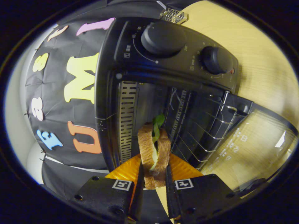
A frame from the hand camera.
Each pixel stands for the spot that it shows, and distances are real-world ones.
[request] Give an estimate of the distance between the point at (98,143) and the point at (81,166).
[reply] About 473 millimetres.
[request] Give an estimate of the distance between the point at (71,121) and the point at (162,166).
[reply] About 759 millimetres.
[request] Give an estimate of the distance between the point at (238,90) and the point at (86,147).
[reply] About 901 millimetres.
[request] The point at (86,147): less than 1000 millimetres from camera? Reply YES or NO.
[reply] YES.
[request] Is the distance from the camera to the point at (71,121) greater than the distance to the point at (138,185)? Reply YES or NO.
[reply] YES.
